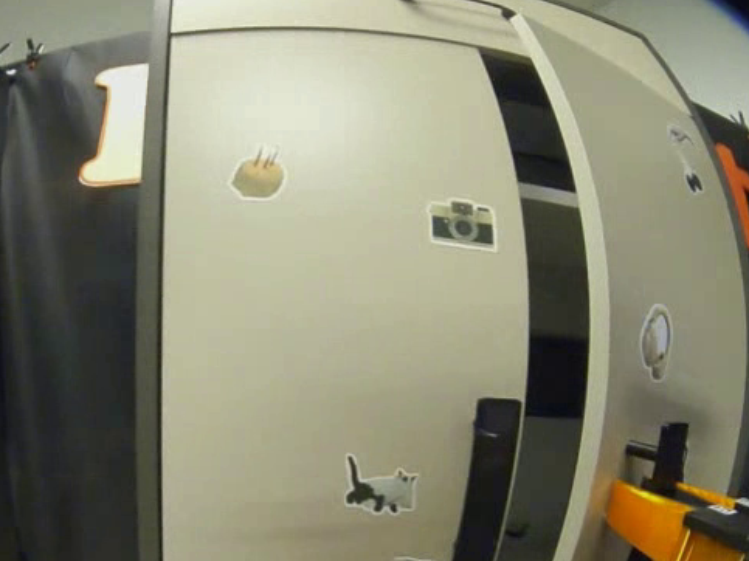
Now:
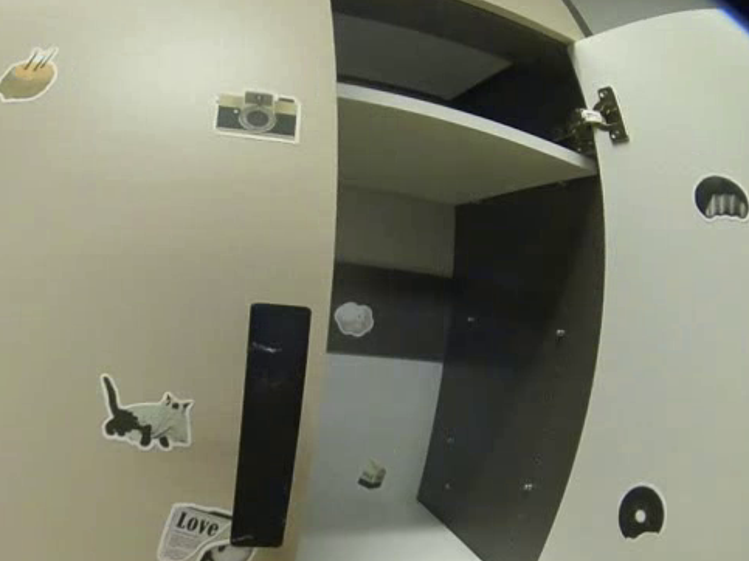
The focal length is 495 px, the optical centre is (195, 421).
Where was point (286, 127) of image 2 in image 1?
[486, 236]
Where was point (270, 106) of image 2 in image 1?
[471, 215]
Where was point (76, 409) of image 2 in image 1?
[322, 483]
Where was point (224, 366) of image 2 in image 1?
[448, 447]
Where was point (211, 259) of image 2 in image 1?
[436, 355]
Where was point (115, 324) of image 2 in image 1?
[359, 410]
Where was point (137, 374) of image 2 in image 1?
[376, 453]
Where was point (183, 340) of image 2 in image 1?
[414, 423]
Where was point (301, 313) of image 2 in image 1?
[514, 404]
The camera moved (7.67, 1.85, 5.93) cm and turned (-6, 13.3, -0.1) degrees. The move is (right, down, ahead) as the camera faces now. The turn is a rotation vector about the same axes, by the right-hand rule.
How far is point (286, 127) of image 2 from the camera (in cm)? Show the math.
Match in image 1: (486, 236)
Lens distortion: too large to triangulate
Depth by eye: about 23.1 cm
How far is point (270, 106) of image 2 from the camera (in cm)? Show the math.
Match in image 1: (471, 215)
Lens distortion: too large to triangulate
Depth by eye: about 22.7 cm
